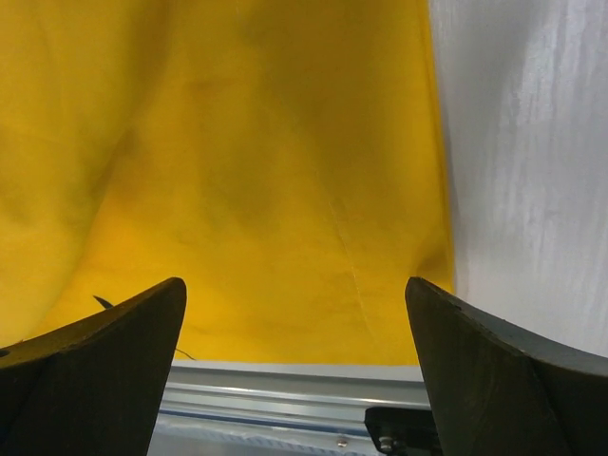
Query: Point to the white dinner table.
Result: [531, 142]
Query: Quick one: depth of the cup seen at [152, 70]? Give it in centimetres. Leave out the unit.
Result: Not in view
